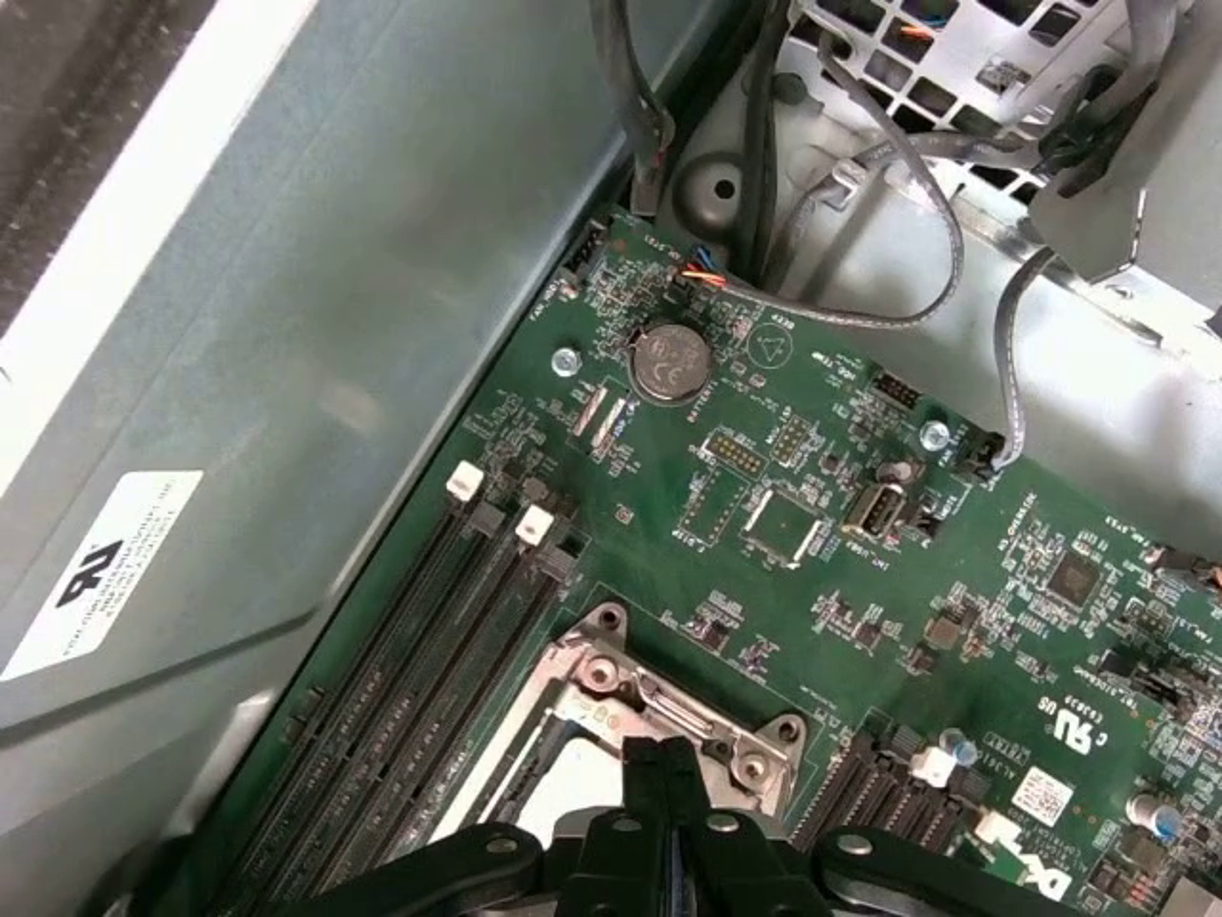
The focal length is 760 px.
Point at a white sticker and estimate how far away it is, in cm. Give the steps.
Location: (138, 516)
Edges: (45, 668), (164, 472)
Apparent size = sqrt((164 - 45)^2 + (668 - 472)^2) = 229 px
Actual size ≈ 3.0 cm
Distance from the camera = focal length * actual size / apparent size = 760 * 3.0 / 229 = 10.0 cm
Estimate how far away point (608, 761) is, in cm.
19.3
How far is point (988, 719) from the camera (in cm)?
20.0
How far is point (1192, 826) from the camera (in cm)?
19.8
